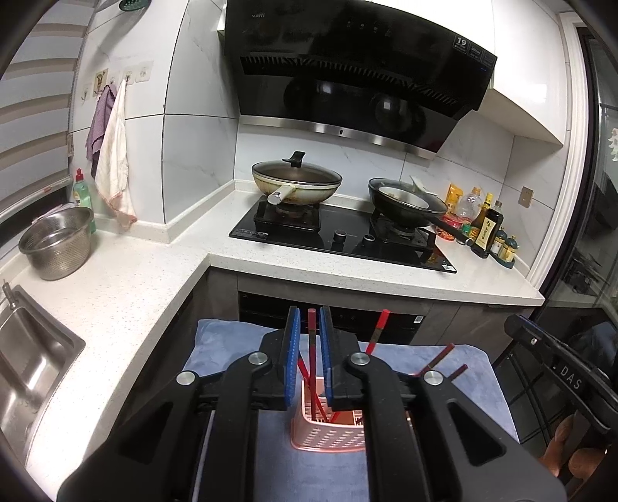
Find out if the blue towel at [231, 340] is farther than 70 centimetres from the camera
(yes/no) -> No
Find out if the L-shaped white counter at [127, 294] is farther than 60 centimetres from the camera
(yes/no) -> No
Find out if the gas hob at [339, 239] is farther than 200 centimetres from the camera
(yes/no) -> No
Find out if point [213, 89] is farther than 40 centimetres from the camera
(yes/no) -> Yes
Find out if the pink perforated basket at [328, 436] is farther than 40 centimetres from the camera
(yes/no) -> No
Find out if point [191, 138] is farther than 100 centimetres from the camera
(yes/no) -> No
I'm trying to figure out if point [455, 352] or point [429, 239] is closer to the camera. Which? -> Point [455, 352]
